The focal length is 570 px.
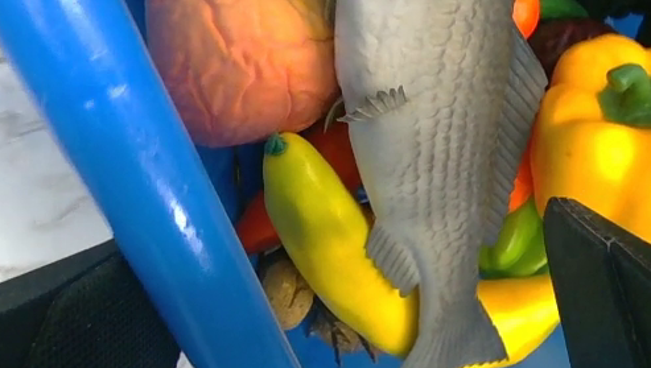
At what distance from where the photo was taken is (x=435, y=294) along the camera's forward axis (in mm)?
174

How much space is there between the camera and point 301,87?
0.160 meters

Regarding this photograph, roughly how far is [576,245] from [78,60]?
10.2 cm

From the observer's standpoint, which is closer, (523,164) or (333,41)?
(333,41)

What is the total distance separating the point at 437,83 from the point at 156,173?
0.081m

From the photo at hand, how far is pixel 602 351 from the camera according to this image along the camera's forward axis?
4.14 inches

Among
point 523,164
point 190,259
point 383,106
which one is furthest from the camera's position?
point 523,164

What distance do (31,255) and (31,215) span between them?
0.014 metres

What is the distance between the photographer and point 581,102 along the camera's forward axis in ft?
0.620

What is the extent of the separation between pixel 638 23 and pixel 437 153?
14.4cm

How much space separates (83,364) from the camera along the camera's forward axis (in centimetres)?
9.6

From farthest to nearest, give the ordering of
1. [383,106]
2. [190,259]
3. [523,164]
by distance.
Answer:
1. [523,164]
2. [383,106]
3. [190,259]

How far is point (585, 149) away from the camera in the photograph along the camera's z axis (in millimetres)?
181

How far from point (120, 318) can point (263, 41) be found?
0.079 metres

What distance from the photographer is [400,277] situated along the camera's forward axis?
6.79 inches

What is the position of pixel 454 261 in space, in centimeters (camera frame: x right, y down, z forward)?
(4.0, 2.4, 17.3)

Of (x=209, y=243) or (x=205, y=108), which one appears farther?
(x=205, y=108)

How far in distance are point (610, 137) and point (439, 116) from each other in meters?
0.068

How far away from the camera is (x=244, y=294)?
0.380ft

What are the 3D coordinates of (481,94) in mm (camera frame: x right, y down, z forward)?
(44, -25, 156)

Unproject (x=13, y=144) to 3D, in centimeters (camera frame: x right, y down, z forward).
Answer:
(-10.2, -1.4, 20.4)

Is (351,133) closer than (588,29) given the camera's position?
Yes

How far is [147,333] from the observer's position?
11.7 cm
